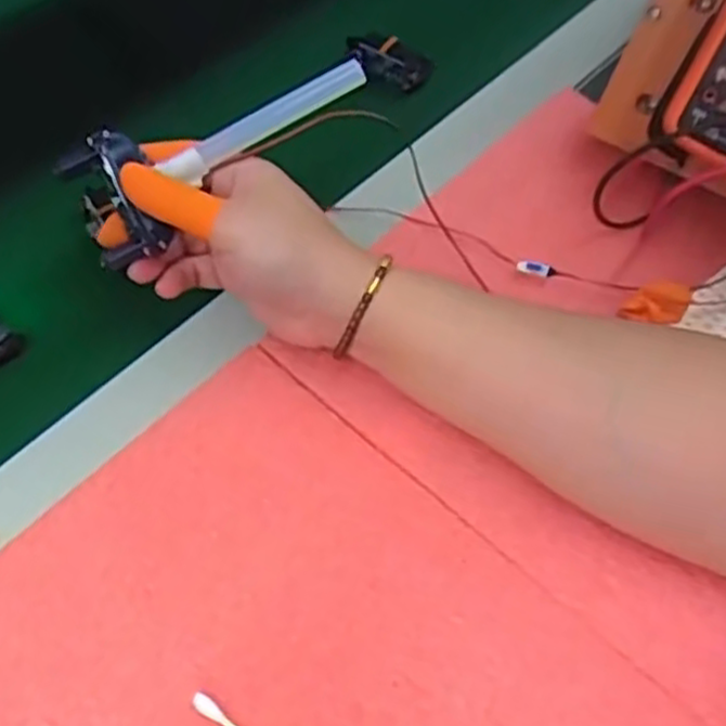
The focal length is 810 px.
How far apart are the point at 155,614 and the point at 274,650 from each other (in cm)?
4.9

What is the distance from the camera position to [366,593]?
331 mm

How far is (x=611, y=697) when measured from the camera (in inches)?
12.62

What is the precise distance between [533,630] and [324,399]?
0.433 feet

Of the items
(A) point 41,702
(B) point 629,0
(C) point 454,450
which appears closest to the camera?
(A) point 41,702

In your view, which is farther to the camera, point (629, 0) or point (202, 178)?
point (629, 0)

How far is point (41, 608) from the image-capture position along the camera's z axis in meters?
0.32

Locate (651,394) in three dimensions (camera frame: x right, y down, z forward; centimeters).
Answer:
(11.7, 1.3, 33.3)

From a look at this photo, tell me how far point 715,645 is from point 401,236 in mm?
240

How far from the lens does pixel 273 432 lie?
1.197 ft

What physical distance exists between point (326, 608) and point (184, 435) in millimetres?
98

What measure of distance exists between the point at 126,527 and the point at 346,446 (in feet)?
0.33

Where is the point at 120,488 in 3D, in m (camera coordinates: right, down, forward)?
(-0.102, 0.053, 0.342)

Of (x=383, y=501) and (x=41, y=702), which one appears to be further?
(x=383, y=501)

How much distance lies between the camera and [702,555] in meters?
0.33

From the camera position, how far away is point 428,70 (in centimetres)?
49.3

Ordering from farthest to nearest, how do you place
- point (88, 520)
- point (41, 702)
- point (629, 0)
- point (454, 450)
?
1. point (629, 0)
2. point (454, 450)
3. point (88, 520)
4. point (41, 702)

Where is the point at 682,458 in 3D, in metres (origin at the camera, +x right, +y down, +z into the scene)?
(0.127, 0.038, 0.329)

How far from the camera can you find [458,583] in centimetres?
33.7

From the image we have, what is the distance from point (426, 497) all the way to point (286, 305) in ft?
0.34

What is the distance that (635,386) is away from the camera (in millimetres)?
334

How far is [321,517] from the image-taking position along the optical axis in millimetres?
346
